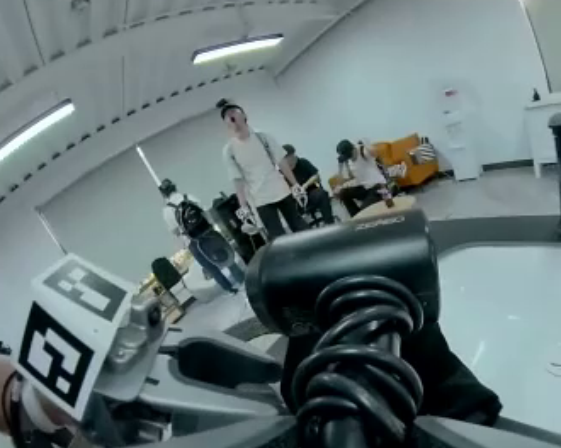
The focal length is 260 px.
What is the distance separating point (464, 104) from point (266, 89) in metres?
3.480

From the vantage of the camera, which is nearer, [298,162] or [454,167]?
[454,167]

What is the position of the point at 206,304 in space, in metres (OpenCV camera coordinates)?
(-1.086, 1.094, 3.598)

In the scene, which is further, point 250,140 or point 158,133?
point 158,133

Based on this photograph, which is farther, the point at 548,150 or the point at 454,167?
the point at 454,167

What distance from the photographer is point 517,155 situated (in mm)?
2348

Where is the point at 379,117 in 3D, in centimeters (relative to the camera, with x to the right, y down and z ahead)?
(142.3, -169.9, 376.0)

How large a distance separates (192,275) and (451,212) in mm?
3580

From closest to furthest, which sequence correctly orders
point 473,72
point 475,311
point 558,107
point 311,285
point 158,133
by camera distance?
1. point 311,285
2. point 475,311
3. point 558,107
4. point 473,72
5. point 158,133

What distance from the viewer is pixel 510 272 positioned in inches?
10.82

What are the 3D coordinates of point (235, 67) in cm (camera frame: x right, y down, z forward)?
(-82.1, -255.9, 419.8)

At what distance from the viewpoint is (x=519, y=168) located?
2315mm

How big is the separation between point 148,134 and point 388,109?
3.627 metres

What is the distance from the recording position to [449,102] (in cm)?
266.7

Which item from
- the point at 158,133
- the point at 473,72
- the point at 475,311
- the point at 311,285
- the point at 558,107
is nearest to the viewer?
the point at 311,285

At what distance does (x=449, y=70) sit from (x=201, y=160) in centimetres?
393.2

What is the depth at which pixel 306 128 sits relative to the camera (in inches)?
196.31

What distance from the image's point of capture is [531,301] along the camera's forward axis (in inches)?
8.53

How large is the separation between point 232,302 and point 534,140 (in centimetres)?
389.5

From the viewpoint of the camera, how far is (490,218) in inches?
15.85

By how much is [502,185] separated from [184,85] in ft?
15.265

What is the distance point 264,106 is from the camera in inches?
192.80

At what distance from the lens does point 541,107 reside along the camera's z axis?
65.23 inches
